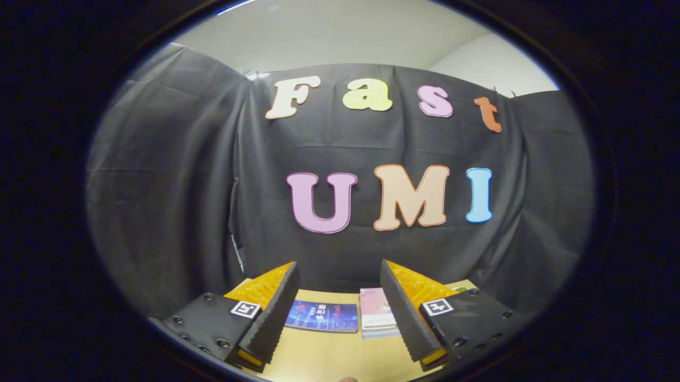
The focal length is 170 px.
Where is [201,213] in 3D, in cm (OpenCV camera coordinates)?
(-72.2, 9.0, 65.6)

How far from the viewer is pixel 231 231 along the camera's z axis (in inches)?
30.48

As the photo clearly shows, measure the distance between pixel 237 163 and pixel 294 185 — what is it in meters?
0.38

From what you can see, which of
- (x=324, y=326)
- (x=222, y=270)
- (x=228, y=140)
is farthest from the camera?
(x=228, y=140)

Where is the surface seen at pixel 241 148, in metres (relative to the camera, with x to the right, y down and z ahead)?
(-0.554, -0.302, 0.789)

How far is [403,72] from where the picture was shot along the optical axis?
68.9 centimetres

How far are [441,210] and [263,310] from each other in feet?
2.69

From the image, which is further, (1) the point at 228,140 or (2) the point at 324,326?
(1) the point at 228,140

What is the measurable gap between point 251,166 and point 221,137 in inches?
11.07

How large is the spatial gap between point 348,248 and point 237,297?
73.0cm

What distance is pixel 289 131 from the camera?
0.77m

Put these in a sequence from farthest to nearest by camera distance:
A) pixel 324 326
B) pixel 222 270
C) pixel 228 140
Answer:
pixel 228 140, pixel 222 270, pixel 324 326

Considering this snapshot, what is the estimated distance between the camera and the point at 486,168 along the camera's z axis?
2.223 ft

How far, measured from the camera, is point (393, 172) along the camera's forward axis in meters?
0.73

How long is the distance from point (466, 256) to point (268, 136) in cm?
126.6

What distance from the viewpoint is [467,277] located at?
0.70 meters

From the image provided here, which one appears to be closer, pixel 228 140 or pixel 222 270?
pixel 222 270

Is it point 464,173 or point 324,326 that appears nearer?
point 324,326

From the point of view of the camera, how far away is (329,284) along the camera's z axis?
0.79 m

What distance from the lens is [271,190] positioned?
0.80 metres

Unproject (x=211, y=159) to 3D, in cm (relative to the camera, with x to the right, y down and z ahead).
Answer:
(-69.8, -23.0, 70.1)

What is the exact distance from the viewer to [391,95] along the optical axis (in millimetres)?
707

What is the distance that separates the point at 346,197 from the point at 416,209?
0.32m
